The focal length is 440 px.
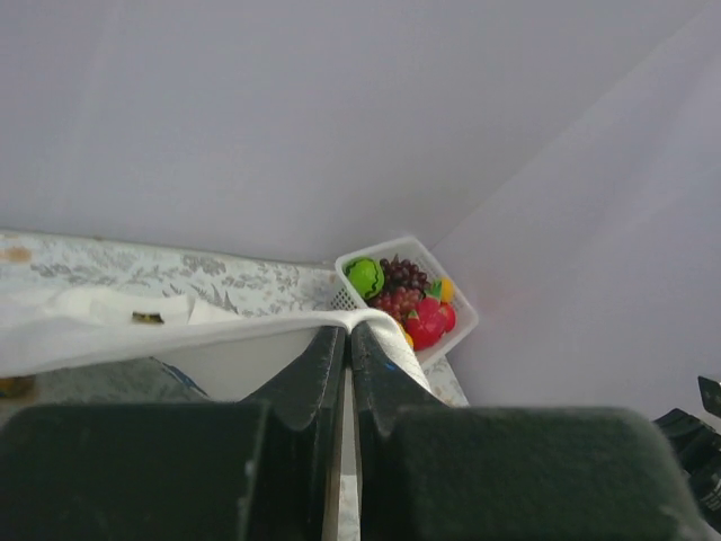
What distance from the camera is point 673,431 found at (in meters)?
0.46

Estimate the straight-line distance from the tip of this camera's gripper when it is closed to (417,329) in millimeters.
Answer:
779

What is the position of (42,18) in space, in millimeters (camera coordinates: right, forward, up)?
(-314, 444, 260)

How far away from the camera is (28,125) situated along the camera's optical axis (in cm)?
52.3

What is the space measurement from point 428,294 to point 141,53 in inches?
27.21

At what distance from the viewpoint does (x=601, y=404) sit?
839mm

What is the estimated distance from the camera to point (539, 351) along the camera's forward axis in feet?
3.06

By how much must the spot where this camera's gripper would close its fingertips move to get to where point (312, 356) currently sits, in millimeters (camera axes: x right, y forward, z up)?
(-8, -44, -2)

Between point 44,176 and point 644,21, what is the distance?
978 mm

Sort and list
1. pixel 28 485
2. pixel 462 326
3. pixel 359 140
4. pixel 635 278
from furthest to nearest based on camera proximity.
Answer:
pixel 462 326, pixel 635 278, pixel 359 140, pixel 28 485

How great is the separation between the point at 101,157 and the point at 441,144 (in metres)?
0.56

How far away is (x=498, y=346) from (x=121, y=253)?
0.79 metres

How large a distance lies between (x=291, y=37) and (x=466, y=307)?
70.5 centimetres

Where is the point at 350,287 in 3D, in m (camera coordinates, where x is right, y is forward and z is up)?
(-0.001, 0.814, -0.024)

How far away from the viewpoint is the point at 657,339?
0.78 meters

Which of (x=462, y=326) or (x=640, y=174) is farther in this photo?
(x=462, y=326)

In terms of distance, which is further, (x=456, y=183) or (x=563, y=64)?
(x=456, y=183)

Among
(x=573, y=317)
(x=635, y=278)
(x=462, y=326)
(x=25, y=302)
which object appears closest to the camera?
(x=25, y=302)

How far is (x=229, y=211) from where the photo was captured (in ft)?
2.52

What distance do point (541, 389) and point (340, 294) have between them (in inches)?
18.55

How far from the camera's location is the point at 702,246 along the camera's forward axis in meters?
0.74

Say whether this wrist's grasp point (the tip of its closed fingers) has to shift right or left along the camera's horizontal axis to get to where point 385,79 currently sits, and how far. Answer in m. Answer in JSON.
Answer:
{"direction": "right", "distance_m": 0.053}

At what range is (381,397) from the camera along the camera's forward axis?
0.08 meters

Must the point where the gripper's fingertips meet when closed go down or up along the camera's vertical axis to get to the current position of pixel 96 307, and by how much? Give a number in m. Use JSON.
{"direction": "down", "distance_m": 0.027}

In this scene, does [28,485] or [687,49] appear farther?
[687,49]

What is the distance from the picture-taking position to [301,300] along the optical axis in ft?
2.86

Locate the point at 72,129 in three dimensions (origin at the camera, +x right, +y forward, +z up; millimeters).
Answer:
(-349, 545, 182)
